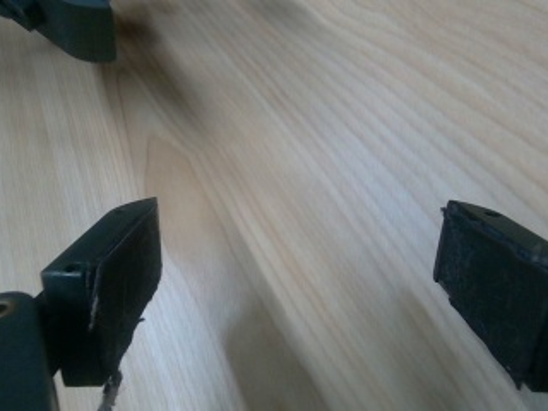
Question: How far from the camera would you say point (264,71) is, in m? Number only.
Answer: 0.181

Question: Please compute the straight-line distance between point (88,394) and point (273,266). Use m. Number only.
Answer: 0.070

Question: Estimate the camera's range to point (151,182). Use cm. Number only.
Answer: 15.7

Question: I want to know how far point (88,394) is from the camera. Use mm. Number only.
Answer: 111

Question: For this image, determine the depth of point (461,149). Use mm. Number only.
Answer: 143

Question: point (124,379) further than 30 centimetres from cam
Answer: no

